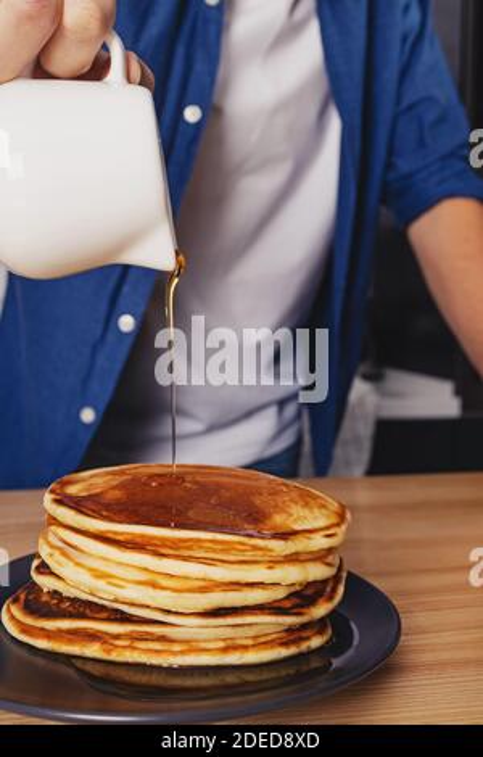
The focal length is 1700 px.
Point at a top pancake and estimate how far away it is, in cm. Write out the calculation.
Position in the image: (194, 504)
Edge pixels: (49, 495), (345, 514)
Size in the image = √((345 − 49)² + (514 − 495)²) = 297 px
Real size ≈ 14.3 cm
Distance from the camera = focal length × real size / size in the image = 1700 × 14.3 / 297 = 81.9 cm
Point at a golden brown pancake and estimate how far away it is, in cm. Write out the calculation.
Position in the image: (232, 616)
Edge pixels: (33, 577), (332, 609)
Size in the image = √((332 − 33)² + (609 − 577)²) = 301 px
Real size ≈ 14.3 cm
Distance from the camera = focal length × real size / size in the image = 1700 × 14.3 / 301 = 80.8 cm
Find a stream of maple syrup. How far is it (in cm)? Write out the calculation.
Position in the image: (173, 342)
Edge pixels: (173, 472), (177, 252)
Size in the image = √((177 − 173)² + (472 − 252)²) = 220 px
Real size ≈ 11.2 cm
Distance from the camera = focal length × real size / size in the image = 1700 × 11.2 / 220 = 86.5 cm
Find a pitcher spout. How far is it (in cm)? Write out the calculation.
Position in the image: (152, 250)
Edge pixels: (115, 261), (174, 242)
Size in the image = √((174 − 115)² + (261 − 242)²) = 62 px
Real size ≈ 3.0 cm
Distance from the camera = focal length × real size / size in the image = 1700 × 3.0 / 62 = 82.3 cm
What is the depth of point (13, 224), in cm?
79.6
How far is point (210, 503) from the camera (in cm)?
81.5
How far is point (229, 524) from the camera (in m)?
0.796
